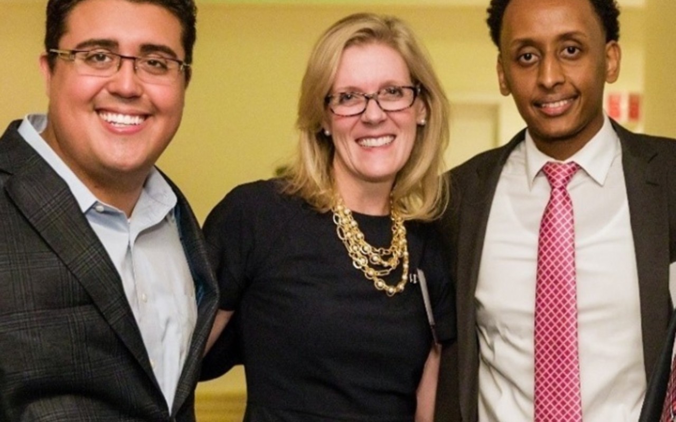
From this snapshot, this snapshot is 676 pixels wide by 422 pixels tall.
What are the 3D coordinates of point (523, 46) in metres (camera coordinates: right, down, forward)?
(0.42, -0.37, 2.24)

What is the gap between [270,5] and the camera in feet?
21.2

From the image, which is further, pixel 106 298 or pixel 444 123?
pixel 444 123

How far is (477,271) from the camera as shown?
2.28 m

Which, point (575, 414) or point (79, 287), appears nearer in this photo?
point (79, 287)

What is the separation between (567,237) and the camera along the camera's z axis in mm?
2156

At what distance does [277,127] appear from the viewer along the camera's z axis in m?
6.55

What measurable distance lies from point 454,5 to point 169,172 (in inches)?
86.7

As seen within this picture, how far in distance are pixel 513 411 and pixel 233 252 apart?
0.72 metres

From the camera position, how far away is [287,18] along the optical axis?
6500 millimetres

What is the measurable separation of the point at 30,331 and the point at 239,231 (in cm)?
70

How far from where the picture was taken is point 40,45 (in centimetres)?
646

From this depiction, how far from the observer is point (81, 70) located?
1.76 meters

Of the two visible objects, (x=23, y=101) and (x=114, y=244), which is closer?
(x=114, y=244)

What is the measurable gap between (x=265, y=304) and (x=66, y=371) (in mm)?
636

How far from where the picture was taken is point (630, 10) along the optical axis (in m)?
6.77

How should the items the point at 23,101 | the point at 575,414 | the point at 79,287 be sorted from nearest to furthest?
1. the point at 79,287
2. the point at 575,414
3. the point at 23,101

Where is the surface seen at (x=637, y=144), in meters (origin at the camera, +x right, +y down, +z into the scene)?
(0.67, -0.15, 2.23)

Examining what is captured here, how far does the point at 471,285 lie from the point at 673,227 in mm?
460

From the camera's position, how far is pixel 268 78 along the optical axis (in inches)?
256

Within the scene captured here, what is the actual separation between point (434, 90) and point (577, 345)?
0.67 meters

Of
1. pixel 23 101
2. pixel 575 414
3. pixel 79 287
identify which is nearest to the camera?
pixel 79 287

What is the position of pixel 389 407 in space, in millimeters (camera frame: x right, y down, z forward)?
(115, 438, 2201)
